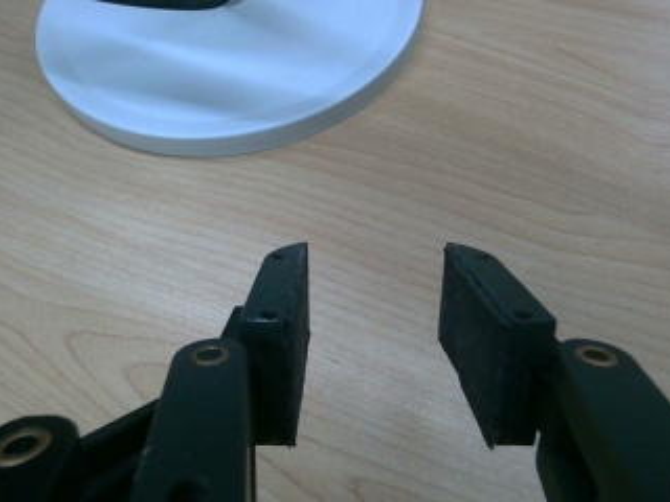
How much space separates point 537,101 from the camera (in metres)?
0.214

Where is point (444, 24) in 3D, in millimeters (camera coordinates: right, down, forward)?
(59, -122, 243)

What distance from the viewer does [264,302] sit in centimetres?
8.0

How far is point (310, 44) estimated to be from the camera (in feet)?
0.741

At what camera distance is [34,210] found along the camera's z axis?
0.200 metres

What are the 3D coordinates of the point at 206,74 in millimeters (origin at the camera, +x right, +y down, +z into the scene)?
(-63, -86, 221)

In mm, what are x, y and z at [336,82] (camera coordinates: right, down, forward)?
(0, -79, 212)

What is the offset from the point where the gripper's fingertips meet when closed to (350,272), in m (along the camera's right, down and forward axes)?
(-0.004, 0.002, 0.065)

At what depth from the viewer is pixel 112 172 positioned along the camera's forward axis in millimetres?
208

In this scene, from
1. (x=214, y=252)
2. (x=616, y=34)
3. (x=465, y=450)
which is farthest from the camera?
(x=616, y=34)

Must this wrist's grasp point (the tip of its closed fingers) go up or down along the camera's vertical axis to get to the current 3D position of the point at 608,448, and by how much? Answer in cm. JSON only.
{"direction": "down", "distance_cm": 1.6}

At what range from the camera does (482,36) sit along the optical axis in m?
0.237

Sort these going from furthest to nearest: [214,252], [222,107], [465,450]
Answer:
[222,107], [214,252], [465,450]

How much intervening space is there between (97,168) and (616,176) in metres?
0.230

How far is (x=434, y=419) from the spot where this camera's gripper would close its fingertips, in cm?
6.7

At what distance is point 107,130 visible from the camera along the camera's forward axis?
212 millimetres

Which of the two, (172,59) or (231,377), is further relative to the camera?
(172,59)

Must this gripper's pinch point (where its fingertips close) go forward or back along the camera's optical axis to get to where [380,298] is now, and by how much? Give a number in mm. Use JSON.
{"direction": "forward", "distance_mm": 60}

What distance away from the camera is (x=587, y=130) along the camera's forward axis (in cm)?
20.4

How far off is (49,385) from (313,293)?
10.0cm

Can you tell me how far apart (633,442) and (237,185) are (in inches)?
6.90

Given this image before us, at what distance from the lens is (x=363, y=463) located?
14.5 centimetres

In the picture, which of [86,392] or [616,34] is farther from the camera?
[616,34]

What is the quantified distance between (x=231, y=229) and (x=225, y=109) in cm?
5.9

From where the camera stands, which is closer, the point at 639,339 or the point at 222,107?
the point at 639,339

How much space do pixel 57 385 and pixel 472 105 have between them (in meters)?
0.209

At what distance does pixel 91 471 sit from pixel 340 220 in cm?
13.9
